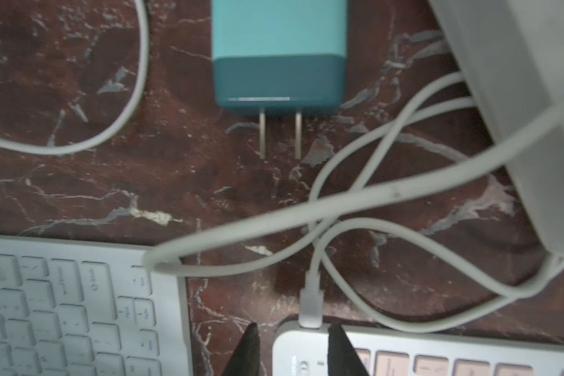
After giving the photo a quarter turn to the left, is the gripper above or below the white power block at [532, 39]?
below
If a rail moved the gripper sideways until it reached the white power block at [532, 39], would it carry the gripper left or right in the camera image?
right
